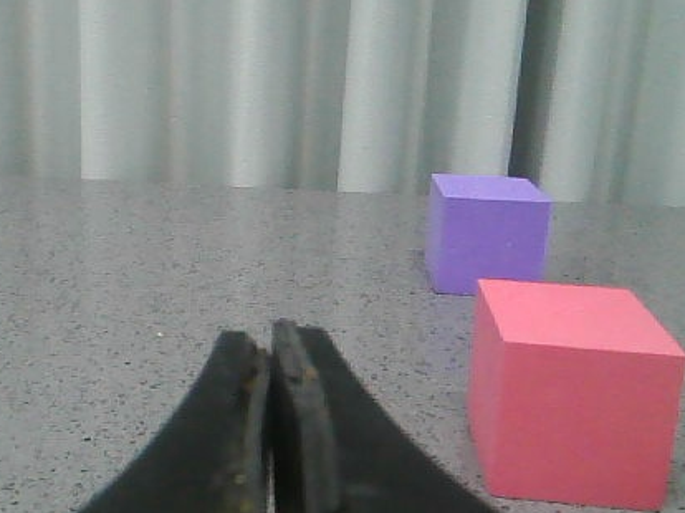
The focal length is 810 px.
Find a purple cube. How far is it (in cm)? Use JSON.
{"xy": [488, 222], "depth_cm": 47.1}
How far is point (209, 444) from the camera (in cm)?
8.5
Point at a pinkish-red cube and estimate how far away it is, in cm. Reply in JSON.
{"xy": [576, 374], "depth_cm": 27.7}
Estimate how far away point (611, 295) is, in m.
0.322
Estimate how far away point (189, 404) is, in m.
0.096
